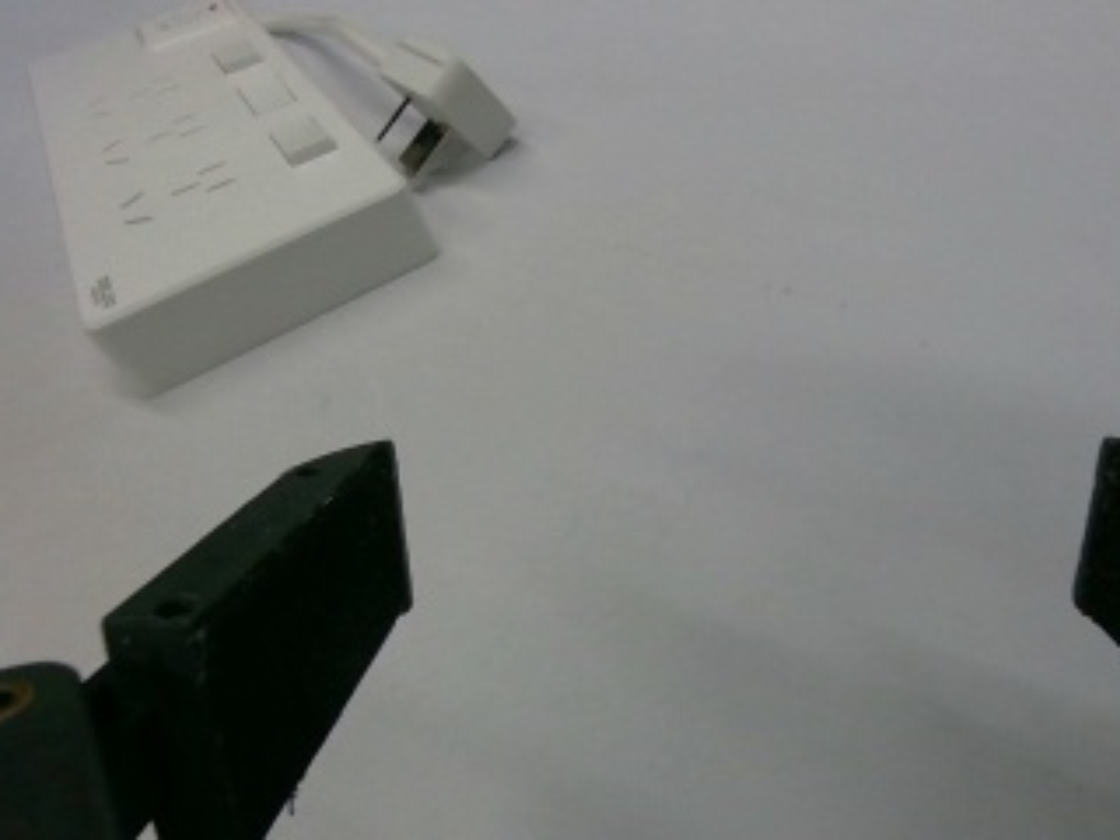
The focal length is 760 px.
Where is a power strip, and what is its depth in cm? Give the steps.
Position in the image: (239, 215)
Edge pixels: (67, 241), (335, 112)
Span in pixels = √((335 − 67)² + (241 − 112)²) = 297 px
Real span ≈ 8.2 cm
Depth = focal length × real span / span in pixels = 760 × 8.2 / 297 = 21.0 cm
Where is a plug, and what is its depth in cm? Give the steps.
Position in the image: (470, 124)
Edge pixels: (434, 47), (460, 152)
Span in pixels = √((460 − 434)² + (152 − 47)²) = 108 px
Real span ≈ 3.3 cm
Depth = focal length × real span / span in pixels = 760 × 3.3 / 108 = 23.2 cm
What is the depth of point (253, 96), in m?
0.255
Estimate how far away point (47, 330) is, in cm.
22.3
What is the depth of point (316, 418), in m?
0.184
